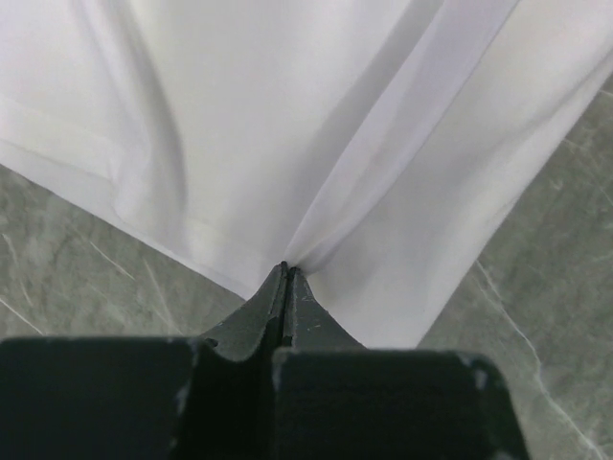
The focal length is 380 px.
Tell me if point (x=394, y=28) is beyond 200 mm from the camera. no
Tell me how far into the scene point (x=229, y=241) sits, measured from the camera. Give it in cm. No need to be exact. 20
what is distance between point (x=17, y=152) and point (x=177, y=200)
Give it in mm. 85
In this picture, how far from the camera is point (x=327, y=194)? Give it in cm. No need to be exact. 17
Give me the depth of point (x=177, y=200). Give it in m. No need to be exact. 0.19
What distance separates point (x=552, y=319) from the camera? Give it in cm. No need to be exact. 20
